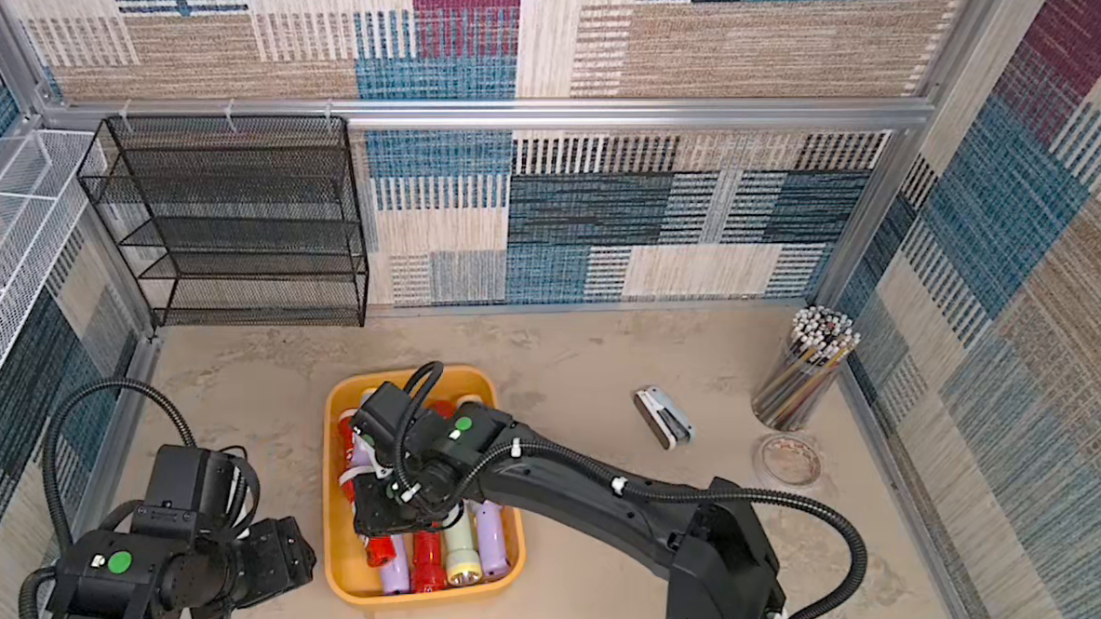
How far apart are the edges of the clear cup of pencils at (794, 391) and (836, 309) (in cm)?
12.2
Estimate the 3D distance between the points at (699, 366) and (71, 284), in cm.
98.1
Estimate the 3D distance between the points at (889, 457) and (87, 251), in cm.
127.7
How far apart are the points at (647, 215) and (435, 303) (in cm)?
39.0
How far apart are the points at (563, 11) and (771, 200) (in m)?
0.465
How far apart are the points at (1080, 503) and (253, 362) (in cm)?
109.6
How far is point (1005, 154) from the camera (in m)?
0.842
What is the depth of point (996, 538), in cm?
88.0
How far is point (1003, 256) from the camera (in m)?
0.848
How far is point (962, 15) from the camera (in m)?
0.867
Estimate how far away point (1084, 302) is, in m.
0.740
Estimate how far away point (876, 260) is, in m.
1.111
